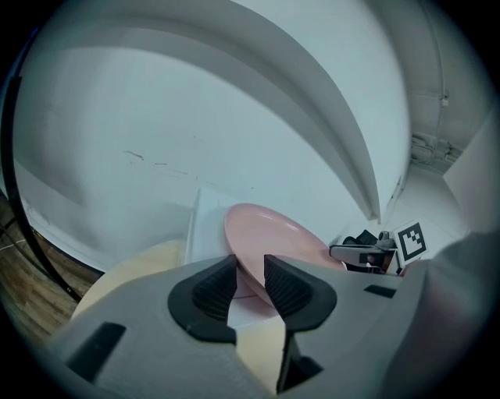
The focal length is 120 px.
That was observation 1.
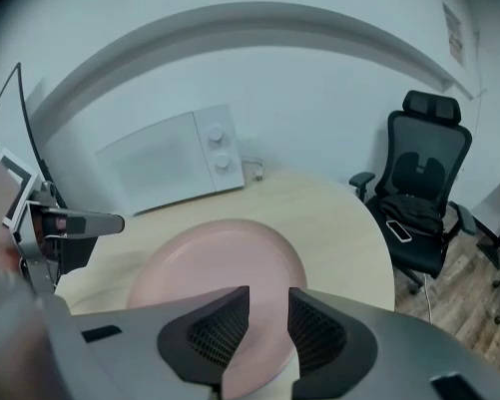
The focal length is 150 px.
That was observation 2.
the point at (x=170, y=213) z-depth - 44.7 centimeters
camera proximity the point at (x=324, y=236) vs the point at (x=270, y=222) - the point at (x=324, y=236)
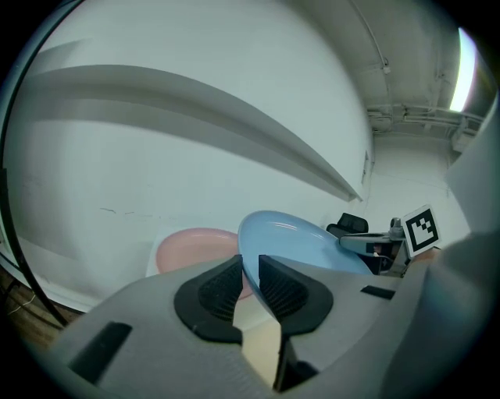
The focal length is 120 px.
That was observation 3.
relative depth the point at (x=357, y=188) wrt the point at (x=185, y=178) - 85.7 centimeters
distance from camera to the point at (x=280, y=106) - 40.9 centimeters
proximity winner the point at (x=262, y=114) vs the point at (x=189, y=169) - the point at (x=262, y=114)
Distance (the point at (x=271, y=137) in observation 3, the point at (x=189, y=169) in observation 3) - 45.2 centimeters
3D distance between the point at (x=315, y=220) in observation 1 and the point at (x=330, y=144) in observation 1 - 50.6 centimeters
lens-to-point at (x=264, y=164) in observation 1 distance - 46.6 centimeters
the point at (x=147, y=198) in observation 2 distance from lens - 45.7 centimeters
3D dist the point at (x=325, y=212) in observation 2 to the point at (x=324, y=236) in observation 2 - 8.1 centimeters
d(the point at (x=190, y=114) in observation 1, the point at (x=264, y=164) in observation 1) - 32.4 centimeters
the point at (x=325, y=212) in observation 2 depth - 31.8 centimeters
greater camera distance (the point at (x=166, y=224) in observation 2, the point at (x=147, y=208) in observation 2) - the point at (x=147, y=208) in observation 2
